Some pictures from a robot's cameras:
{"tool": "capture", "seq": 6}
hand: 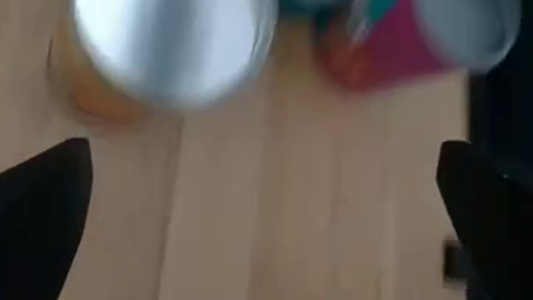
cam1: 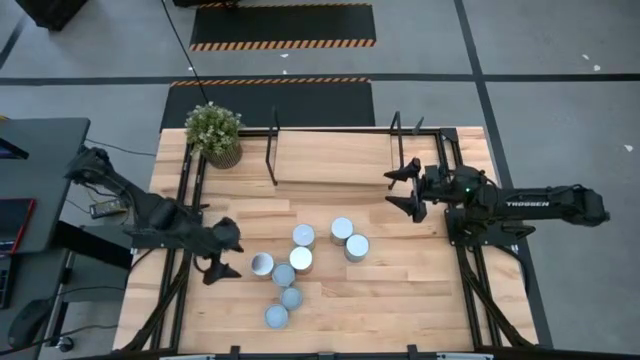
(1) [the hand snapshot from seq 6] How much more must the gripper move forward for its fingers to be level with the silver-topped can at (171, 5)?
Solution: About 6.2 centimeters
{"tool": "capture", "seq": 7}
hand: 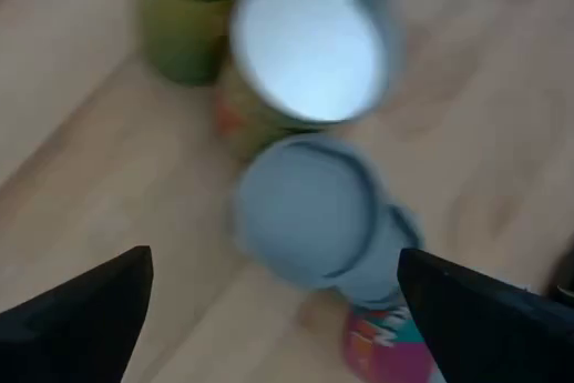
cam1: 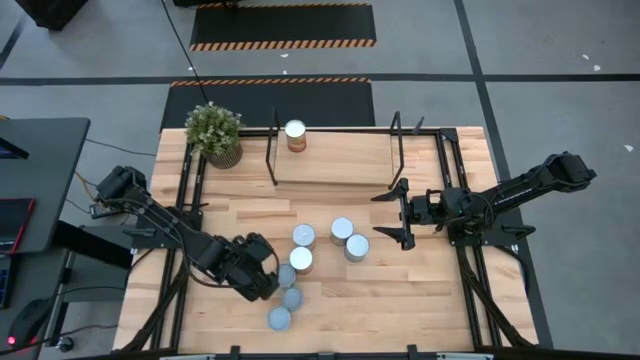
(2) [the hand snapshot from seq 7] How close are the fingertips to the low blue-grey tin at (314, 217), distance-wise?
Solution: About 6.0 centimeters
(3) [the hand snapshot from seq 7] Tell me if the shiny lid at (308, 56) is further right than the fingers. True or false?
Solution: True
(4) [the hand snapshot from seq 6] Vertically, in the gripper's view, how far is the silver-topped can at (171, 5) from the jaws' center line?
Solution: Up 2.3 centimeters
